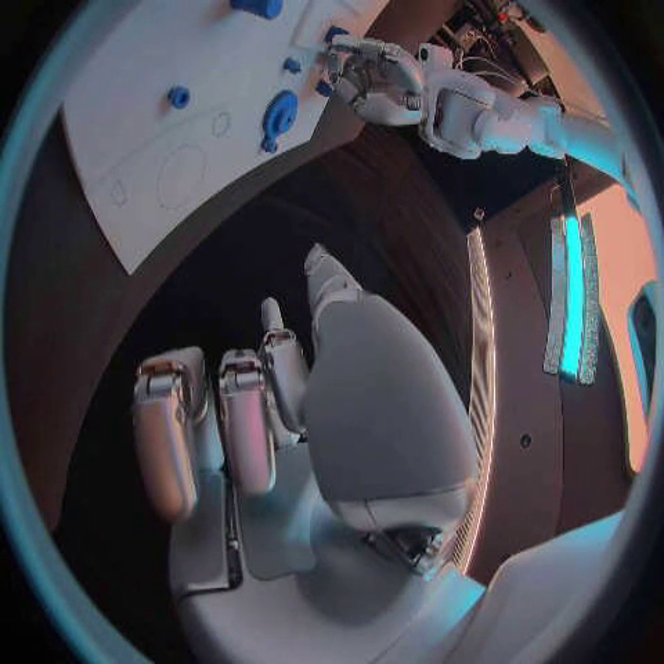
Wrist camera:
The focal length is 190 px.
The spot at (298, 133) lies at roughly 27 cm from the camera.
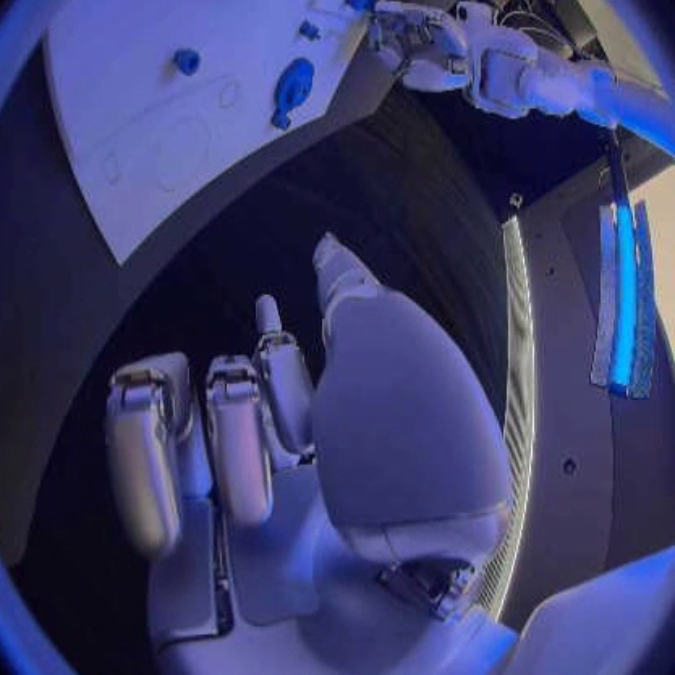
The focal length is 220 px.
The spot at (186, 172) lies at roughly 16 cm from the camera.
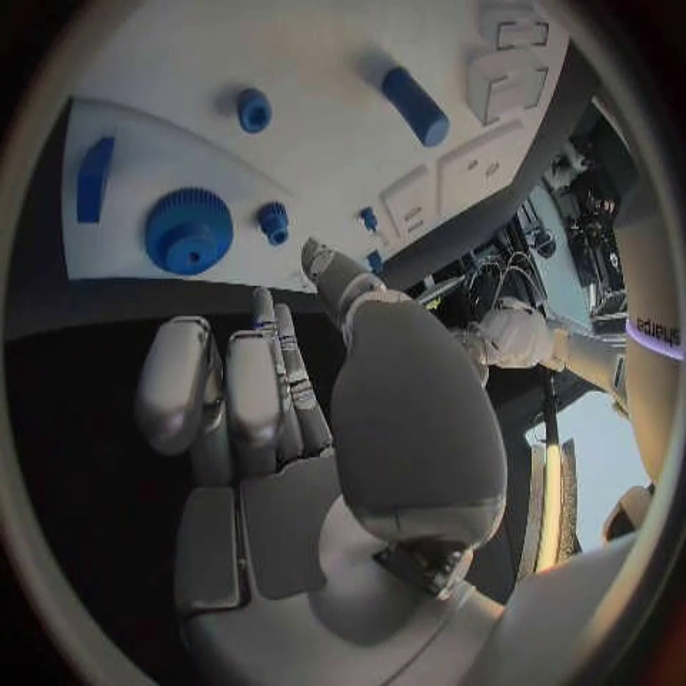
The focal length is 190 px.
The spot at (213, 170) lies at roughly 8 cm from the camera.
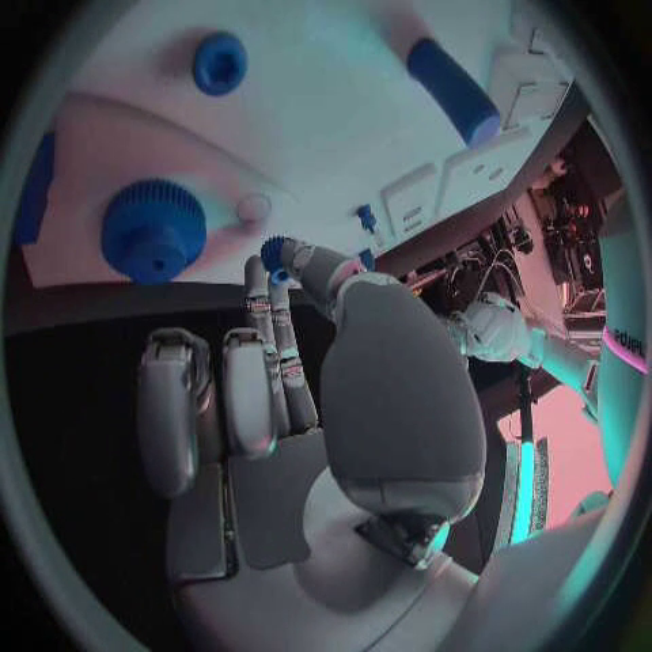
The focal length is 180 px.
The spot at (374, 220) lies at roughly 15 cm from the camera.
